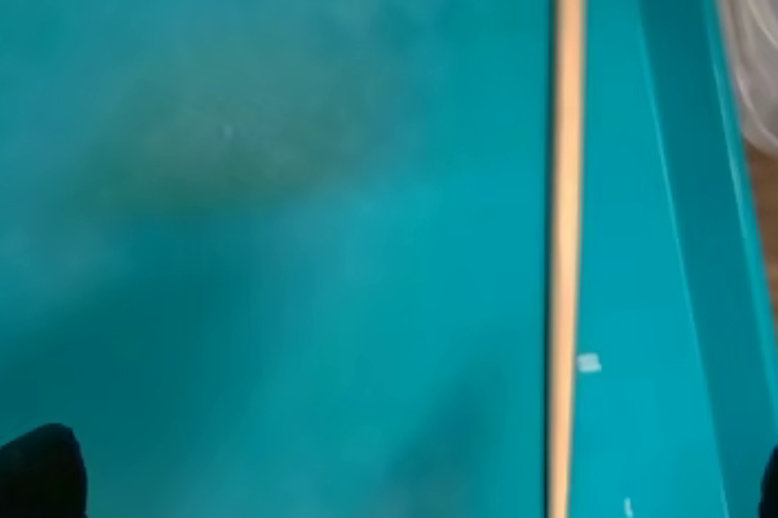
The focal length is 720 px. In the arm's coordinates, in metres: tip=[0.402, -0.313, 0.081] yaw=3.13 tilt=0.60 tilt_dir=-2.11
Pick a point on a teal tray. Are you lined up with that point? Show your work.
Teal tray: at (133, 122)
Where the gripper would land if lowered straight down: (314, 372)
Error right in the picture ≈ -0.042 m
Error up in the picture ≈ 0.058 m
Picture right, in the arm's axes = (cos(yaw), sin(yaw)) = (cos(3.13), sin(3.13)) = (-1.000, 0.012)
Picture up, in the arm's axes = (-sin(yaw), cos(yaw)) = (-0.012, -1.000)
Move = error right × picture right + error up × picture up = -0.042 × (-1.000, 0.012) + 0.058 × (-0.012, -1.000) = (0.041, -0.059) m
Target = tip + move = (0.402, -0.313) + (0.041, -0.059) = (0.443, -0.372) m
Length of the move = √(0.041² + (-0.059)²) = 0.072 m
Lined up (within 0.02 m)? 0.072 ≥ 0.02, so no
